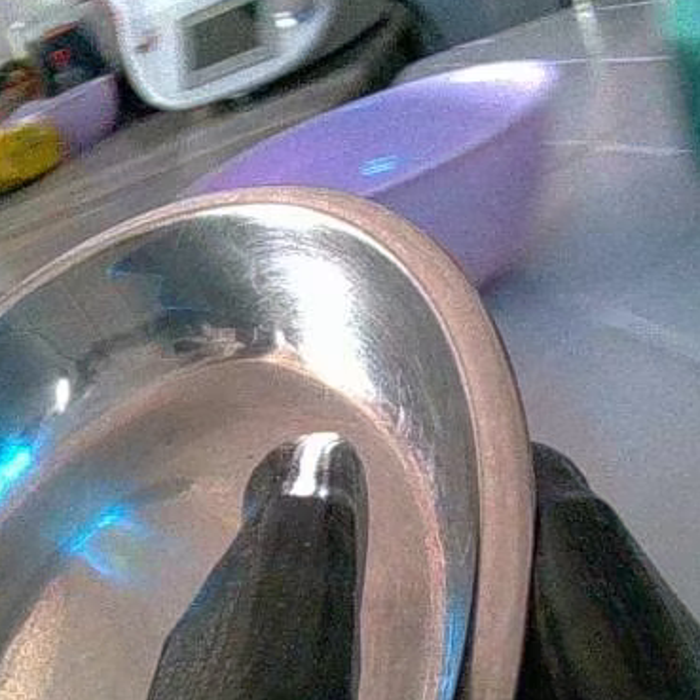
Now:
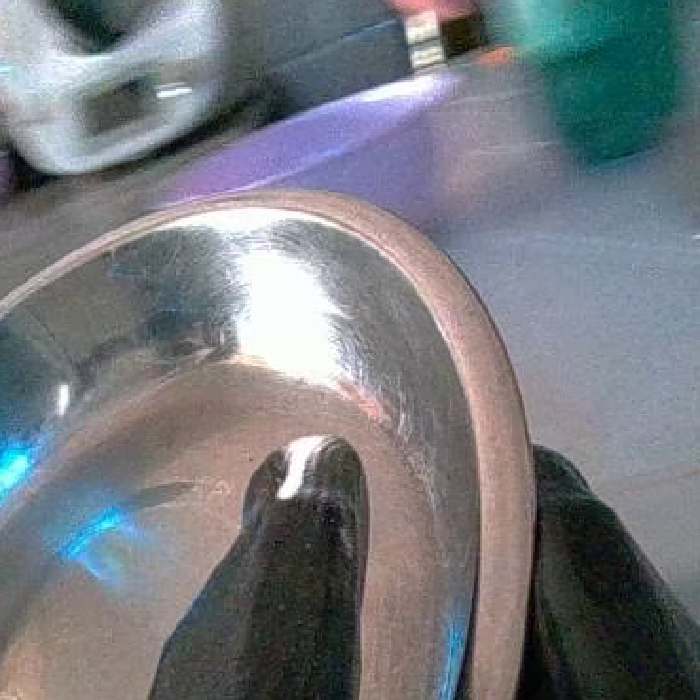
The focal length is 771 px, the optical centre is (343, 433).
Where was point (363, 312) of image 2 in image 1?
moved
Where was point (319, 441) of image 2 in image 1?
moved
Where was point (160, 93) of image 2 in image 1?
[274, 22]
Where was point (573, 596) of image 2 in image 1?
on the gripper
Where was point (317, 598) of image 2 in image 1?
on the gripper
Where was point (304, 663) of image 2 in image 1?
on the gripper
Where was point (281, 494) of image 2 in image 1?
moved
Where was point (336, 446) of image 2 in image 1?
moved
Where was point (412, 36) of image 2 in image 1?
out of view
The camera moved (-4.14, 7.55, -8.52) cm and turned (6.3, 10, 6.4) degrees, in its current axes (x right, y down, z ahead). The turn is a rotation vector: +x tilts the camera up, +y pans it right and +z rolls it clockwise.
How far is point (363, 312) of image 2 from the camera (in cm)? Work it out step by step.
In image 1: it moved, so can't triangulate
Depth ≈ 13.0 cm
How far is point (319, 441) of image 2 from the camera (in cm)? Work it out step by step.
In image 1: it moved, so can't triangulate
Depth ≈ 9.4 cm
